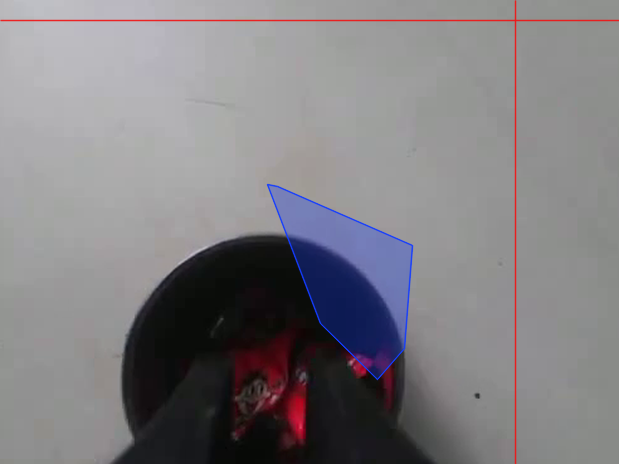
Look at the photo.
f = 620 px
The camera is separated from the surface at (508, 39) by 24.7 cm.
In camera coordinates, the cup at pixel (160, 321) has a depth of 15.7 cm.
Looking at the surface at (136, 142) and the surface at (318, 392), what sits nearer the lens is the surface at (318, 392).
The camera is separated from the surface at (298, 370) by 18.8 cm.
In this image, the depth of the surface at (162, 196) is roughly 23.2 cm.
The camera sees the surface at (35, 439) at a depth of 21.4 cm.
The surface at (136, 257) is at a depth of 22.7 cm.
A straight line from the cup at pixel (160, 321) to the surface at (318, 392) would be 7.0 cm long.
